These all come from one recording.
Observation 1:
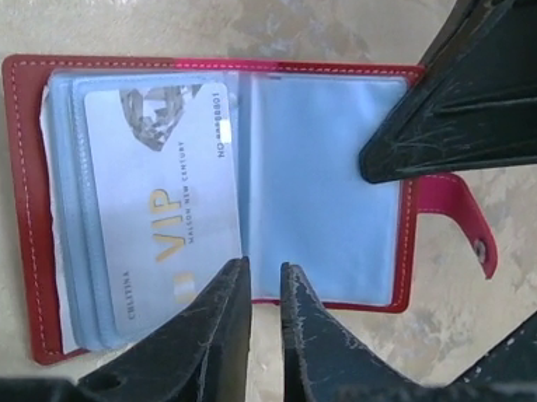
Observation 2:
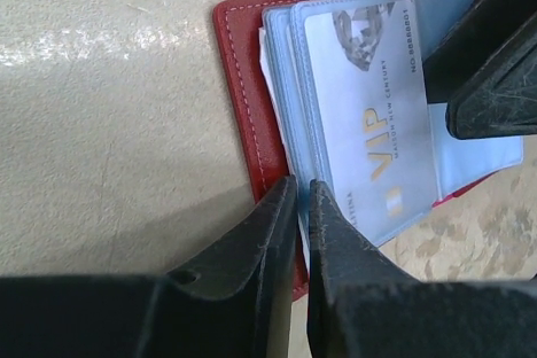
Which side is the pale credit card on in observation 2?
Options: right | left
right
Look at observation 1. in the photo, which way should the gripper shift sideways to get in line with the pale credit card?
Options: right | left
left
